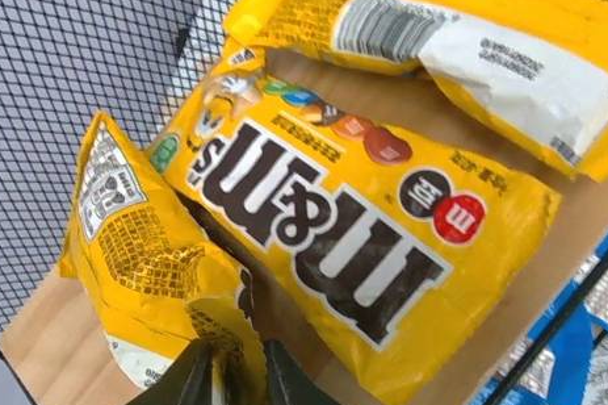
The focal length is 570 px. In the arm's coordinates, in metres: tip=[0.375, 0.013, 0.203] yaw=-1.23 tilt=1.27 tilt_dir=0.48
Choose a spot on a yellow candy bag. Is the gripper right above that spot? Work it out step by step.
Yellow candy bag: at (160, 279)
Where the gripper would land: (238, 344)
Offset right in the image ≈ -0.015 m
Offset up in the image ≈ 0.015 m
Image right, in the arm's axes = (cos(yaw), sin(yaw)) = (cos(-1.23), sin(-1.23)) = (0.334, -0.942)
Image up, in the arm's axes = (-sin(yaw), cos(yaw)) = (0.942, 0.334)
Move = offset right · image right + offset up · image up = -0.015 · (0.334, -0.942) + 0.015 · (0.942, 0.334) = (0.009, 0.019) m
New position = tip + move = (0.375, 0.013) + (0.009, 0.019) = (0.384, 0.032) m
Distance to move = √(0.009² + 0.019²) = 0.021 m
Lined up (within 0.02 m)? 0.021 ≥ 0.02, so no
